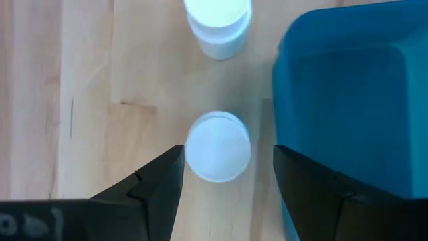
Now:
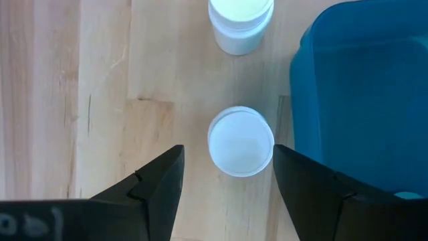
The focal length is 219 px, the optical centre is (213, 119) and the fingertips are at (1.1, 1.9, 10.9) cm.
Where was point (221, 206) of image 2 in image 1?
[202, 211]
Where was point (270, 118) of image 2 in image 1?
[250, 122]
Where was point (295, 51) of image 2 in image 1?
[274, 56]
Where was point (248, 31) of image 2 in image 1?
[227, 36]
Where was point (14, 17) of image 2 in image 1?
out of view
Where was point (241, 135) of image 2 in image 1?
[217, 140]
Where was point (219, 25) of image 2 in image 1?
[197, 31]
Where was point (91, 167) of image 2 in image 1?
[74, 172]
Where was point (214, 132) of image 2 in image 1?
[191, 138]
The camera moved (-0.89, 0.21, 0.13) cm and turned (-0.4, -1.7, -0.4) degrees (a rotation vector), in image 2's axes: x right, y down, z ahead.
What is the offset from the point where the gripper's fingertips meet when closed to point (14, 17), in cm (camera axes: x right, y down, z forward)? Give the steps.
In image 1: out of view, so can't triangulate
Depth by eye ≈ 19.3 cm
Right of the camera ≈ -17.8 cm
Down from the camera ≈ -9.1 cm
From the fingertips = (right, down, depth) - fingertips = (-17.8, -9.1, 19.3) - (1.1, 1.9, 10.9) = (-18.9, -11.0, 8.4) cm
Between the fingers? no
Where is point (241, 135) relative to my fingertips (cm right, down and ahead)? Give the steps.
In image 1: (217, 140)
Lens distortion: small
Without the rotation = (217, 140) rotated by (0.4, 1.7, 0.4) degrees = (223, 139)
Shift in x = 223 - 241 = -18 px
Pixels from centre = 223 - 213 = 10 px
Depth = (focal length × move right - pixels from centre × move ahead) / shift = (219 × (-0.89) - 10 × 0.13) / (-18) = (-194.91 - 1.3) / (-18) = -196.21 / (-18) = 10.9 cm
Right of the camera = (x - centre x) × depth / focal length = (241 - 213) × 10.9 / 219 = 1.4 cm
Down from the camera = (y - centre y) × depth / focal length = (135 - 119) × 10.9 / 219 = 0.8 cm
From the fingertips = (right, down, depth) - fingertips = (1.4, 0.8, 10.9) - (1.1, 1.9, 10.9) = (0.3, -1.1, 0.0) cm
Between the fingers? maybe
